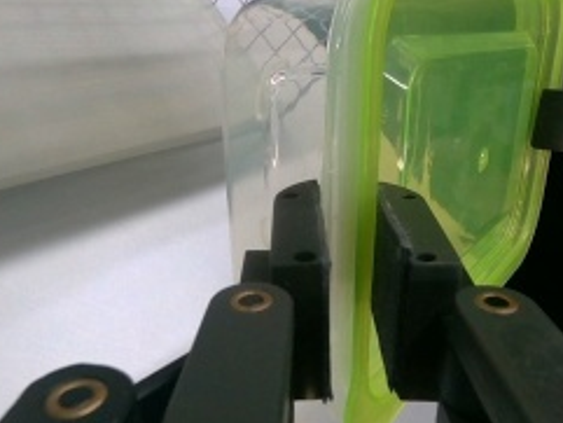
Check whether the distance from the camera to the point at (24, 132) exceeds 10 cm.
Yes.
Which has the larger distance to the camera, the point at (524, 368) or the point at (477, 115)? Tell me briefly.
The point at (477, 115) is further.
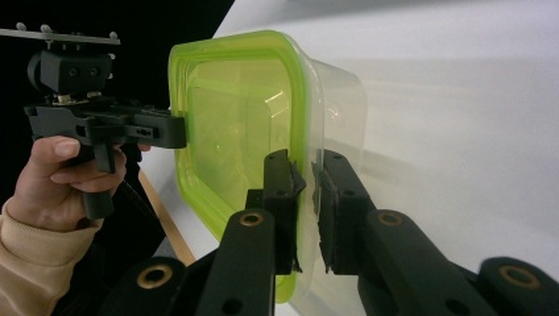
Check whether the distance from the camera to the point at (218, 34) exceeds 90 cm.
No.
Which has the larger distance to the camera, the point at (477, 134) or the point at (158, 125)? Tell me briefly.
The point at (158, 125) is further.
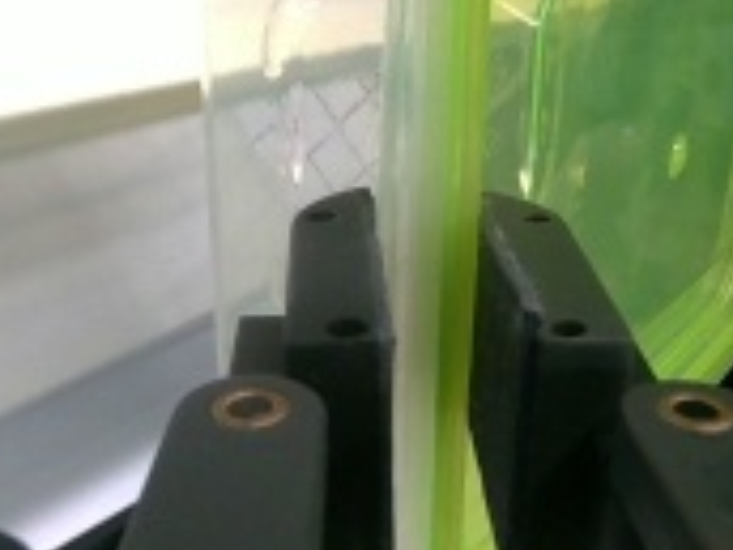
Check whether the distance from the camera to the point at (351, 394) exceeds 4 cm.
Yes.
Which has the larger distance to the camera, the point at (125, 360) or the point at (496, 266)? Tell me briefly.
The point at (125, 360) is further.
